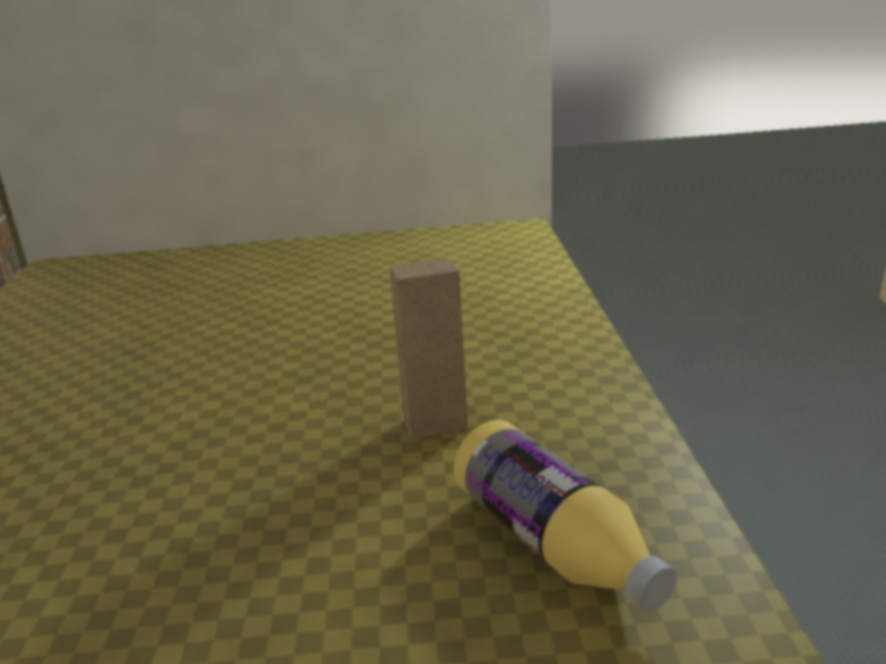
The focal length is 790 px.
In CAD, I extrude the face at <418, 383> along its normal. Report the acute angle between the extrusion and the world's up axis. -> Roughly 90°.
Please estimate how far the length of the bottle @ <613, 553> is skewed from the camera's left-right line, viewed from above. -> Roughly 57°.
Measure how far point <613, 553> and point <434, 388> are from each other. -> Roughly 9.5 inches.
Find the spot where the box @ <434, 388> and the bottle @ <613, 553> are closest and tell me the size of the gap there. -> Roughly 3.3 inches.
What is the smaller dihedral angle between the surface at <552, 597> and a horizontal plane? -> Roughly 0°.
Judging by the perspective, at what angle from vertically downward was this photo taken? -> Roughly 65°.
